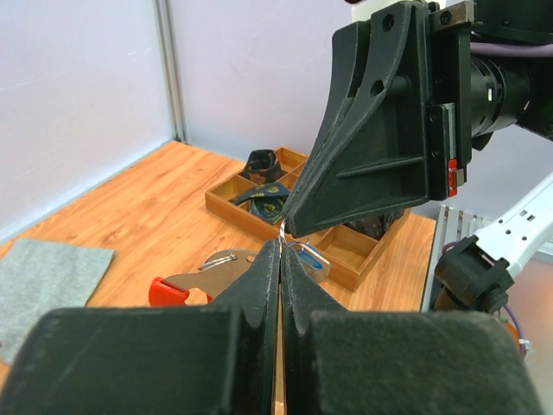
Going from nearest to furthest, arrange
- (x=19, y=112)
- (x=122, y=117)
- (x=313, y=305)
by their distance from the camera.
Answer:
(x=313, y=305), (x=19, y=112), (x=122, y=117)

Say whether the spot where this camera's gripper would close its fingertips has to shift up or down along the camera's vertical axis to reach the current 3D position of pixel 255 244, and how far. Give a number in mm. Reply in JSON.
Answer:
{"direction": "down", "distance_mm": 45}

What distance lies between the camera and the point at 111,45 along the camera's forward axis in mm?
707

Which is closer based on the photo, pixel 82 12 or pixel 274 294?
pixel 274 294

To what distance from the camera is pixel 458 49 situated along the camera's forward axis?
161 mm

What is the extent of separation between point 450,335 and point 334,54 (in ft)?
0.629

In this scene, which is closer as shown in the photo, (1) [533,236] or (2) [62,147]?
(1) [533,236]

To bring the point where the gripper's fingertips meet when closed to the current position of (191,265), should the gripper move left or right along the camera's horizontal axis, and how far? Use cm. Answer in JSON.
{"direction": "left", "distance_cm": 15.7}

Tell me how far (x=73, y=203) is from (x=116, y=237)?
0.157 metres

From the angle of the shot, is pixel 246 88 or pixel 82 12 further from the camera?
pixel 246 88

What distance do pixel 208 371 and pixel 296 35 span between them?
0.768 metres

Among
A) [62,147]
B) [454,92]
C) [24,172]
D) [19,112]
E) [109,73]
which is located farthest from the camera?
[109,73]

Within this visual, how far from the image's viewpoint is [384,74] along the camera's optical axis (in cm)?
16.1

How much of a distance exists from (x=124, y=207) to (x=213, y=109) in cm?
35.4

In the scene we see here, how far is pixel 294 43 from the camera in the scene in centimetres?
70.9

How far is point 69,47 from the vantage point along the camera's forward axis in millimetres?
630

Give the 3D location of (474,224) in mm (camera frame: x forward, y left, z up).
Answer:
(720, -415, -30)

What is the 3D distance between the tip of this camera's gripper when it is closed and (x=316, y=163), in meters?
0.048

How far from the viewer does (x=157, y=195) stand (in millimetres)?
738

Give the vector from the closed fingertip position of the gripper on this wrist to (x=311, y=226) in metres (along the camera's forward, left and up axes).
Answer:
(0.014, -0.015, 0.011)

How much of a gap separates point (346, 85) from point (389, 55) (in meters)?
0.027

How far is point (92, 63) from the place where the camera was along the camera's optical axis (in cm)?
68.1

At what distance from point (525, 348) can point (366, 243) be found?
278 mm

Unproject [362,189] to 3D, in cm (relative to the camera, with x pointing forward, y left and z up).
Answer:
(17.5, -4.2, 1.1)

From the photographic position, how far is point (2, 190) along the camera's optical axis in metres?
0.599

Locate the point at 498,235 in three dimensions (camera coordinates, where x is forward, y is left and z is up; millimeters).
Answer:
(431, -279, -32)

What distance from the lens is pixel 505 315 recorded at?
1.755 ft
